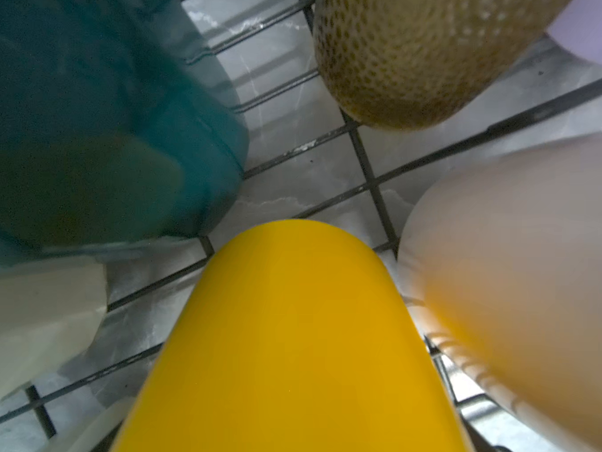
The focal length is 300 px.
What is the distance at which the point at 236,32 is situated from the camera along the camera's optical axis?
5.83 inches

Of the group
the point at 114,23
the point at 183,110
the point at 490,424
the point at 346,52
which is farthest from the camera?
the point at 490,424

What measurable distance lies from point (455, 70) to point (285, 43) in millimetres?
94

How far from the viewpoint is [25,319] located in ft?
0.301

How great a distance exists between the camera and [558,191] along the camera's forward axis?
6.5 cm

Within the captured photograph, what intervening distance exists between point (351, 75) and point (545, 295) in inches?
3.14

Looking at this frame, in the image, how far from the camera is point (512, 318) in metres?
0.066

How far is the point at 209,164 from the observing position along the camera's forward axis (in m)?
0.085

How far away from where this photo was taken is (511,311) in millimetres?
67

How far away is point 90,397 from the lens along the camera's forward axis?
15.8cm

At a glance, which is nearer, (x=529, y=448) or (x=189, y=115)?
(x=189, y=115)

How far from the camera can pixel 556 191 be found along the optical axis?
2.55 inches

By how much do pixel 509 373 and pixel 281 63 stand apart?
0.144m

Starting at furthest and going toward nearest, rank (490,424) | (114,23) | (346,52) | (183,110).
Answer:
(490,424)
(346,52)
(183,110)
(114,23)

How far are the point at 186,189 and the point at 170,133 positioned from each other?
0.059 feet

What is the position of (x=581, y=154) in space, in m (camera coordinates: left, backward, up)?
(-0.061, -0.067, 0.014)

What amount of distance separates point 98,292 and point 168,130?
0.095 meters

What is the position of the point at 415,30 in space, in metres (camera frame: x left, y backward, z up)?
(-0.027, -0.073, 0.043)

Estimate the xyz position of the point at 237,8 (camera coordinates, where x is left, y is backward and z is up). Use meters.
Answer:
(0.031, -0.148, 0.097)

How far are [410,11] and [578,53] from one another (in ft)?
0.310

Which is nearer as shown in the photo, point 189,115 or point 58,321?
point 189,115

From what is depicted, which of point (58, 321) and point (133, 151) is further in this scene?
point (58, 321)

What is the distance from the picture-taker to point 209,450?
0.050 meters
